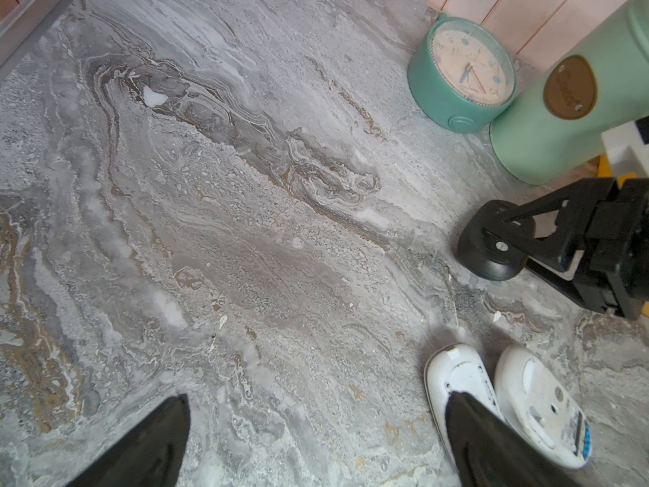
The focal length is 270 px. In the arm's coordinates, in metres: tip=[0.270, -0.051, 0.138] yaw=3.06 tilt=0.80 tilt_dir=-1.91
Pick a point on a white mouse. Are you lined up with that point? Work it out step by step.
White mouse: pixel (462, 371)
Going straight down, the gripper lands at: (276, 368)
Offset right in the image: about 0.147 m
Offset up in the image: about -0.003 m
Image right, in the arm's axes = (cos(yaw), sin(yaw)) = (cos(3.06), sin(3.06)) = (-0.997, 0.082)
Image up, in the arm's axes = (-sin(yaw), cos(yaw)) = (-0.082, -0.997)
Move = offset right * image right + offset up * image up = 0.147 * (-0.997, 0.082) + (-0.003) * (-0.082, -0.997) = (-0.146, 0.015) m
Goal = tip + move = (0.270, -0.051) + (-0.146, 0.015) = (0.124, -0.036) m
Distance to move = sqrt((-0.146)^2 + 0.015^2) = 0.147 m
Lined up (within 0.02 m)? 0.147 >= 0.02, so no
